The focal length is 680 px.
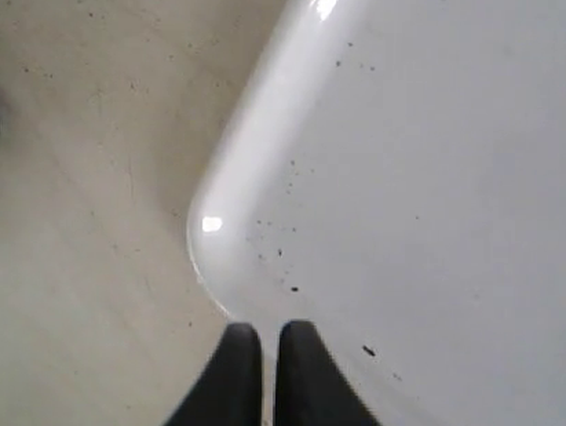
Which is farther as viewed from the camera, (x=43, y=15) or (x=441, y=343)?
(x=43, y=15)

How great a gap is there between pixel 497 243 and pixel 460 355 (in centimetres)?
3.7

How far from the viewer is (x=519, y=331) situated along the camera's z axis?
0.193 m

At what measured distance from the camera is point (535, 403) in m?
0.196

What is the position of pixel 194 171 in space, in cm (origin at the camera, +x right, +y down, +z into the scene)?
(-3.1, -1.5, 23.9)

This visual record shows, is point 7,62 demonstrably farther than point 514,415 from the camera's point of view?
Yes

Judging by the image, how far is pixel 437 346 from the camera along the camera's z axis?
0.207 m

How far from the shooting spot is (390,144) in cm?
19.9

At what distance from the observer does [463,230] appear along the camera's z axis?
19.4 cm

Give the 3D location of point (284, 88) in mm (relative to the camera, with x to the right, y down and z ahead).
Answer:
(0, -38, 209)

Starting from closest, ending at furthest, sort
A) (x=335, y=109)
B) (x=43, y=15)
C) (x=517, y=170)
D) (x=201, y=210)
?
(x=517, y=170) < (x=335, y=109) < (x=201, y=210) < (x=43, y=15)

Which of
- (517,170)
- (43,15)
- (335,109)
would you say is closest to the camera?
(517,170)

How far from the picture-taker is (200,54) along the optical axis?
226 mm

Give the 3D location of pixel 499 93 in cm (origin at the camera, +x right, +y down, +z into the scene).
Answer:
(5.7, -3.2, 18.1)

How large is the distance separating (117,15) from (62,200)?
0.081 metres

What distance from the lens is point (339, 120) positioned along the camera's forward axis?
205 millimetres

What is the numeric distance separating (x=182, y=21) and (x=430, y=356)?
0.442 feet

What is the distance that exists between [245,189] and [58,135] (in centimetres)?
9.1

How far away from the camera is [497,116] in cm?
18.2

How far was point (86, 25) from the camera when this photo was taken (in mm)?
248

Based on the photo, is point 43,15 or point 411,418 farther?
point 43,15

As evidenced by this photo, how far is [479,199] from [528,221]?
0.014m

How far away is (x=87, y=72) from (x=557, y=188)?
0.169 m
